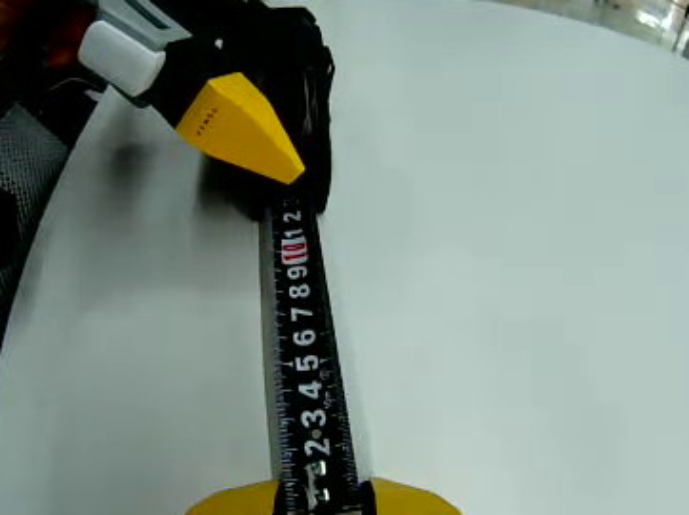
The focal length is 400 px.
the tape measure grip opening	2.1 cm
